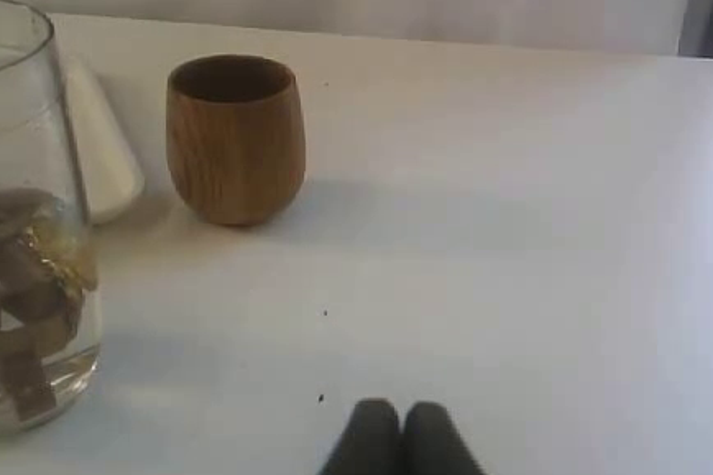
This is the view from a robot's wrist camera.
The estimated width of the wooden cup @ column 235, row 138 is 7.4 cm.
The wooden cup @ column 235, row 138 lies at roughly 41.9 cm from the camera.
